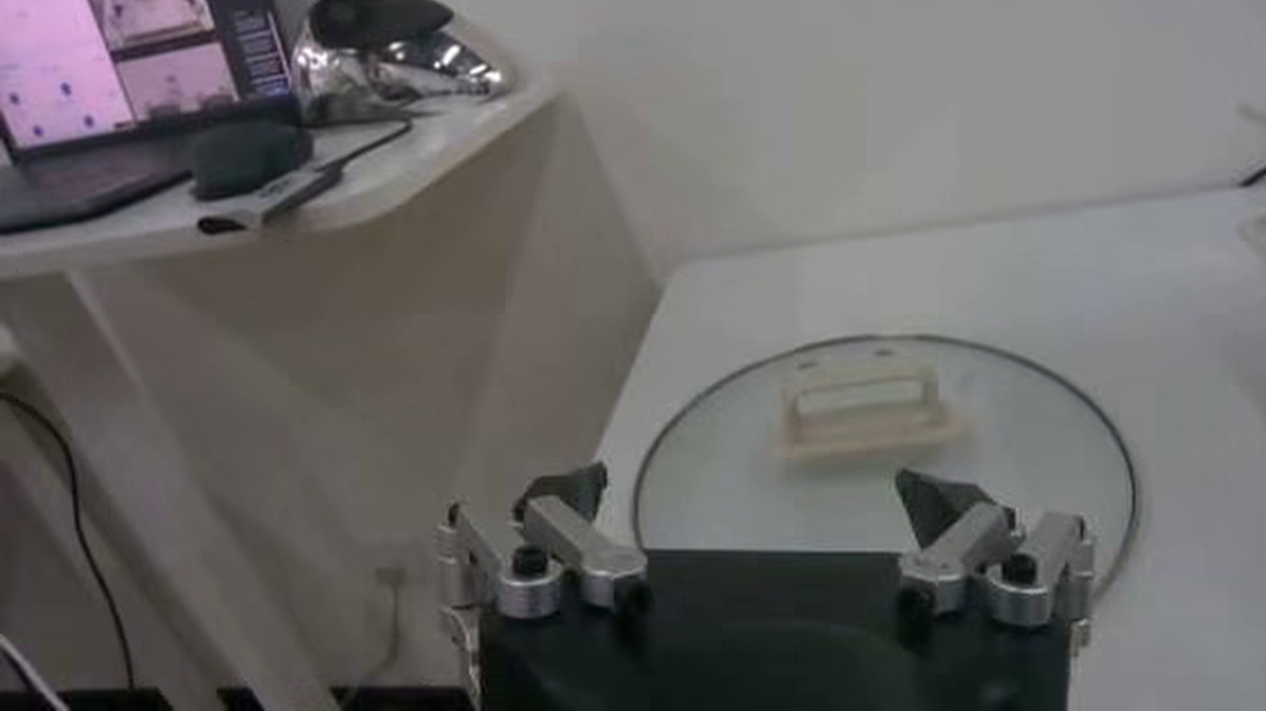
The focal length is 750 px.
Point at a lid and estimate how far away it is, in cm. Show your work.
Position in the image: (770, 468)
Edge pixels: (664, 431), (1134, 471)
Size in the image = sqrt((1134 - 664)^2 + (471 - 431)^2) = 472 px
True size: about 28.4 cm
Distance from the camera = focal length * true size / size in the image = 750 * 28.4 / 472 = 45.1 cm
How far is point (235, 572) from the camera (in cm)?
95.3
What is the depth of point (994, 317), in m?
0.56
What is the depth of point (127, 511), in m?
0.90
